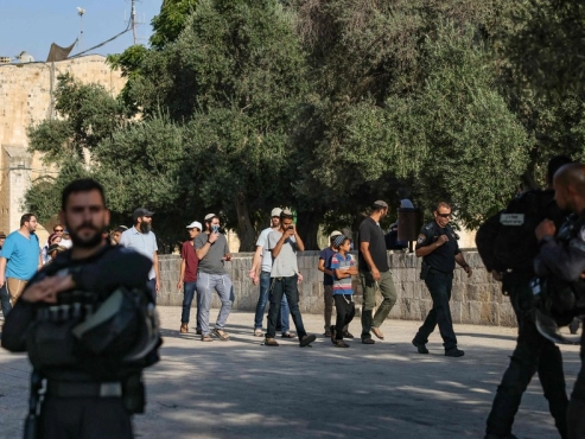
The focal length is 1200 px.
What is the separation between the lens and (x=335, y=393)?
10.2 metres

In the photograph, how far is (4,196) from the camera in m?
57.2

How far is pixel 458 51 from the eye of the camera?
1002 inches

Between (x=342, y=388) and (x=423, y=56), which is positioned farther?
(x=423, y=56)

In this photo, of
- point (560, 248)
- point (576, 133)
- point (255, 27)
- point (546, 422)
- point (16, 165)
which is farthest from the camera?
point (16, 165)

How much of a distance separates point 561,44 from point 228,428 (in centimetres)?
335

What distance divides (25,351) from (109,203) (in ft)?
114

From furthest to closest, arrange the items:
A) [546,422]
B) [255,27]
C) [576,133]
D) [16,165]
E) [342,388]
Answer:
[16,165] > [255,27] > [576,133] > [342,388] > [546,422]

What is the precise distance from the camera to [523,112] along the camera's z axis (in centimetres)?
2553

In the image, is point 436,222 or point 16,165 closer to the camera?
point 436,222

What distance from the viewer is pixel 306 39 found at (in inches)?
1120

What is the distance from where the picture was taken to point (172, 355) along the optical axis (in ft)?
46.5

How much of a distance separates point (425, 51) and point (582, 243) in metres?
21.3

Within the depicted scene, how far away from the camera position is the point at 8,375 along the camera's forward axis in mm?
11948

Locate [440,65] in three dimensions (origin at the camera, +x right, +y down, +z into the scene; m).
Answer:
(3.17, -3.28, 25.89)

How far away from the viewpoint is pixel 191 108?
4034 centimetres

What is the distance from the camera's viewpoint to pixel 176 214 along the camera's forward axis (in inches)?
1540

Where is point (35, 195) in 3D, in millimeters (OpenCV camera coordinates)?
(-10832, -1024, 50344)

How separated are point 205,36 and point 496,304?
1963 cm

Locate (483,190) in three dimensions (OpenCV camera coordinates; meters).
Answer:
(3.93, -0.60, 24.96)

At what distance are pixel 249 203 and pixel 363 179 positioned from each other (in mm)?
9349

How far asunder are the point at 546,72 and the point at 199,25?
30.7m
